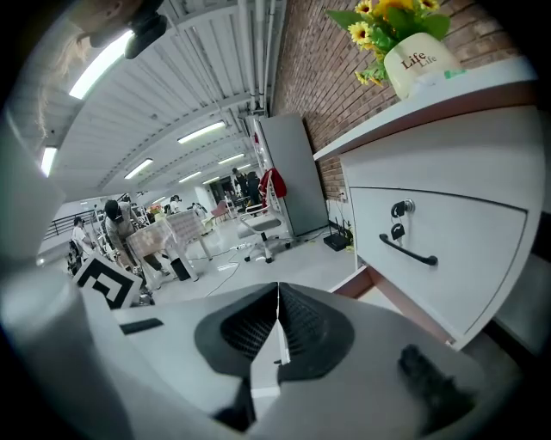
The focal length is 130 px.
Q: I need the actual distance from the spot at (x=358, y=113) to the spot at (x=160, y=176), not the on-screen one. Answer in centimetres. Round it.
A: I'd say 574 cm.
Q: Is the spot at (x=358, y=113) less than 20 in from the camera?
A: No
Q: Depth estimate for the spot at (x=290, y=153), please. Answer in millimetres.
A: Close to 1397 mm.
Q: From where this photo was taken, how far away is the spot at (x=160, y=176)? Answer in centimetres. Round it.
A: About 362 cm.
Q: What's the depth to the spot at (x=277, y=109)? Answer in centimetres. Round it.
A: The spot at (x=277, y=109) sits about 215 cm away.
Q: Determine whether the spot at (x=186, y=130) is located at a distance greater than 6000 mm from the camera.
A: No
